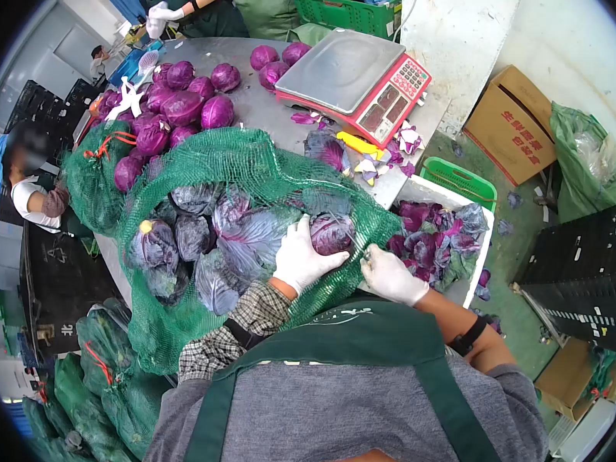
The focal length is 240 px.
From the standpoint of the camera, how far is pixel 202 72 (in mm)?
745

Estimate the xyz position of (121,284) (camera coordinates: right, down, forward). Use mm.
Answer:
(-732, 204, 690)

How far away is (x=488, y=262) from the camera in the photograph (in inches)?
43.25

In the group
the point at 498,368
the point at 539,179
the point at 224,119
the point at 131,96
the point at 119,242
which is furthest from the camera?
the point at 539,179

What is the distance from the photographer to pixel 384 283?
375 mm

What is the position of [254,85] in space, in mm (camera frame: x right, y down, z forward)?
(-182, -478, 658)

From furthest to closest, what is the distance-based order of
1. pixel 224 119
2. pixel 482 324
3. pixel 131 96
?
pixel 131 96 → pixel 224 119 → pixel 482 324

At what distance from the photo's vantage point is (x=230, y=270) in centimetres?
45.2

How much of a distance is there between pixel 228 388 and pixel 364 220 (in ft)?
1.212

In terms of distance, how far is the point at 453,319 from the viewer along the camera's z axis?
289 millimetres

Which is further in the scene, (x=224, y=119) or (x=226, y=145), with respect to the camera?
(x=224, y=119)

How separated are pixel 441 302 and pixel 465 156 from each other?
4.556 ft

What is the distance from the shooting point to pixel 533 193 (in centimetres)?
108.5

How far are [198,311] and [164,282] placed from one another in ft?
0.371

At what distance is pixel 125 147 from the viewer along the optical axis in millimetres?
573

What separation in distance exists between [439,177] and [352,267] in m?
0.852

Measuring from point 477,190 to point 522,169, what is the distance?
503 millimetres

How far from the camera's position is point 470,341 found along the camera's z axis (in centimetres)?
27.1

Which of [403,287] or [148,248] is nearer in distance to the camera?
[403,287]

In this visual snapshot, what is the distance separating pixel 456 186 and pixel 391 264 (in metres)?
0.891

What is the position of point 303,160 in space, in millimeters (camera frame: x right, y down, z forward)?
(-10, -158, 513)

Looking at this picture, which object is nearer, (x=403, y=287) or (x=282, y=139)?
(x=403, y=287)

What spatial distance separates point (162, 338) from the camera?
477 millimetres
